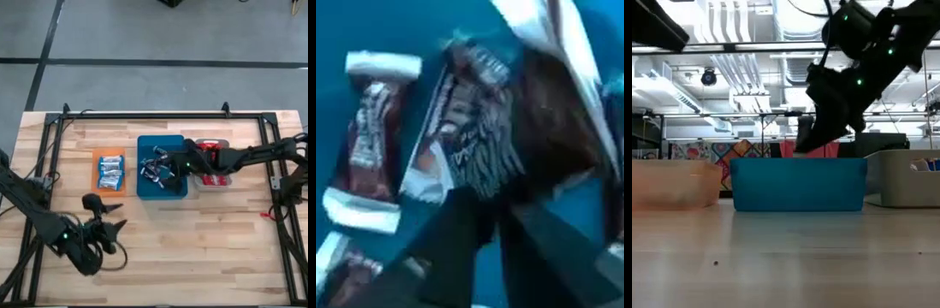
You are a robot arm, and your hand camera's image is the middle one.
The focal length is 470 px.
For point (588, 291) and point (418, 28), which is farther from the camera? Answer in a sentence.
Looking at point (588, 291) and point (418, 28), the one further back is point (418, 28).
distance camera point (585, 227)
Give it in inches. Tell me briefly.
The scene depth at point (585, 227) is 8.1 in.
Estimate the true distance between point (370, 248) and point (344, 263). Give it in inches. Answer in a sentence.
Measured point to point, point (370, 248) and point (344, 263) are 0.7 in apart.
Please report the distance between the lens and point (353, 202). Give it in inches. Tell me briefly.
The z-distance from the camera to point (353, 202) is 7.3 in.
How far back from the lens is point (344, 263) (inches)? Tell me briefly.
Point (344, 263) sits 6.9 in from the camera.
